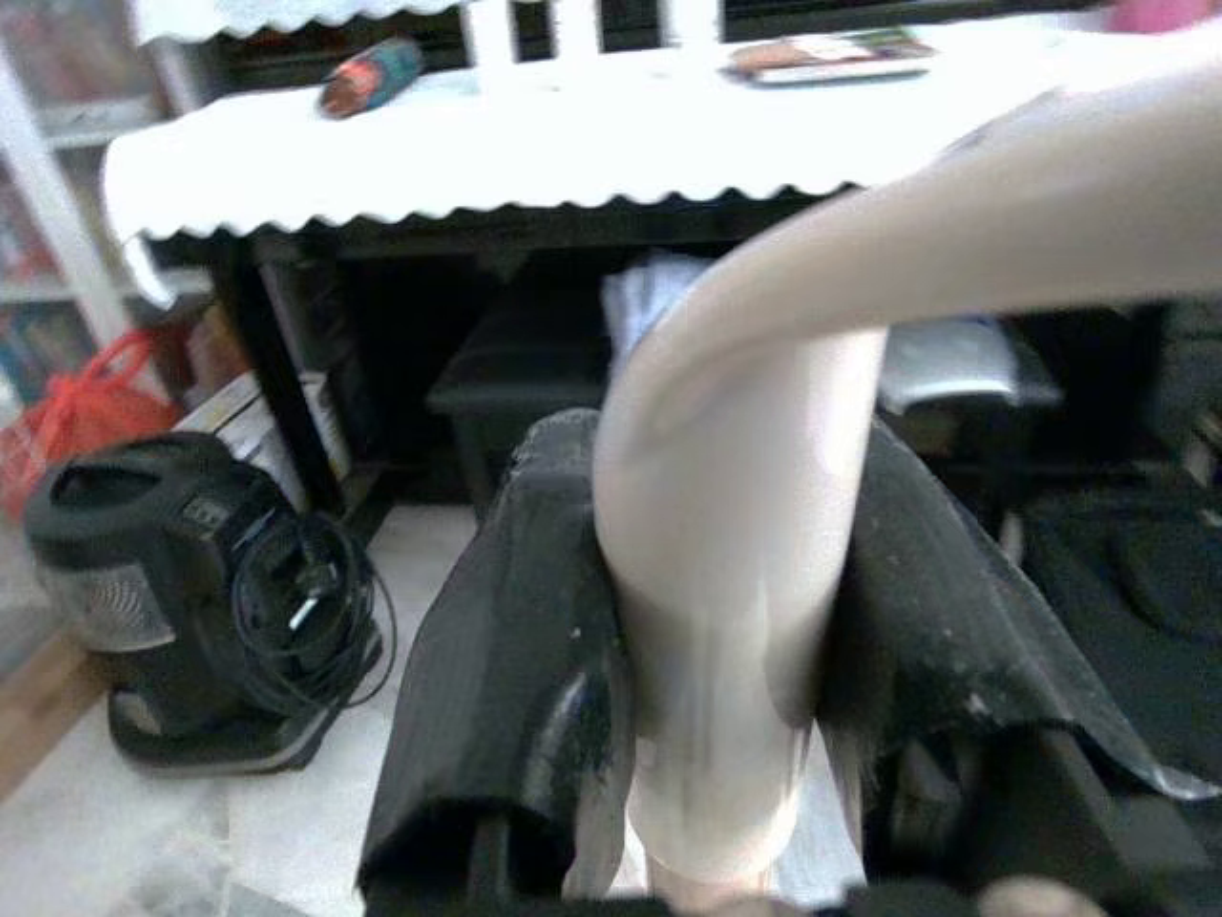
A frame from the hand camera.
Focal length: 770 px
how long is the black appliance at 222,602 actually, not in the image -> 44.1 centimeters
